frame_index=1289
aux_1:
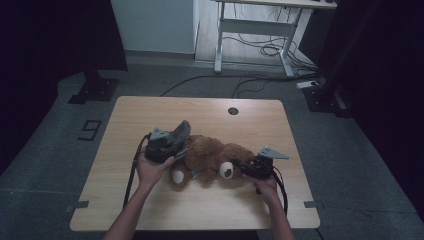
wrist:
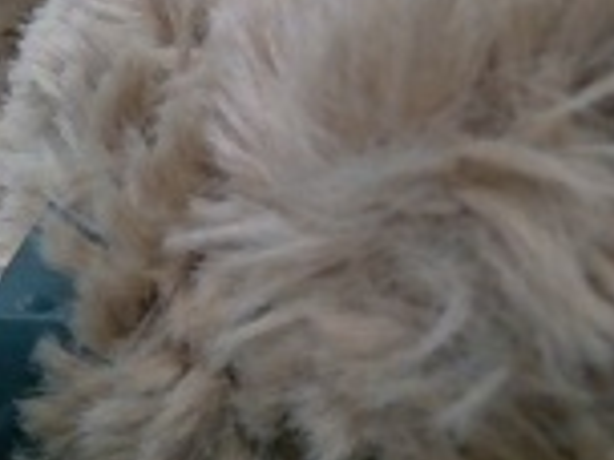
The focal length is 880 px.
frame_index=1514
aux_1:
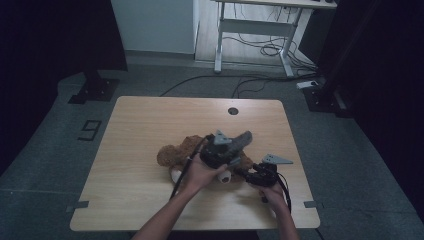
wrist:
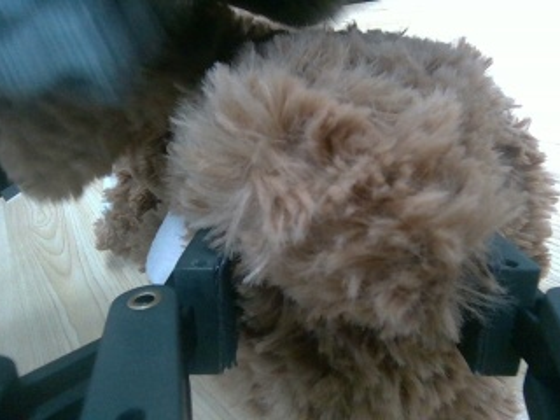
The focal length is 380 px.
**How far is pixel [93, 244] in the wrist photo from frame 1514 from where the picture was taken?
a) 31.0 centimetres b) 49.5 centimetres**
a

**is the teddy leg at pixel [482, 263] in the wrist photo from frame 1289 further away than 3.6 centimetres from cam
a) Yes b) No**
a

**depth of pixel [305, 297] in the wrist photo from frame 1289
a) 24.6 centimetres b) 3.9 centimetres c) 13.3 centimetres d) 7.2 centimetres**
d

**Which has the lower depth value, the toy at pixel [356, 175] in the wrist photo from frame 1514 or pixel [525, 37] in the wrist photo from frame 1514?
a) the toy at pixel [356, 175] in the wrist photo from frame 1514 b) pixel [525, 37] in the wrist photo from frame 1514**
a

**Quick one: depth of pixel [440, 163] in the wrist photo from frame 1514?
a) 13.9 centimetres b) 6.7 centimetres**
b

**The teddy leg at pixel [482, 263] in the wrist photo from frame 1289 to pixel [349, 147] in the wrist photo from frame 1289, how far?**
1.5 centimetres

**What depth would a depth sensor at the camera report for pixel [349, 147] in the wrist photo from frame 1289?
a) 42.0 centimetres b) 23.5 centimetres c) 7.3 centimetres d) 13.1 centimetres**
c

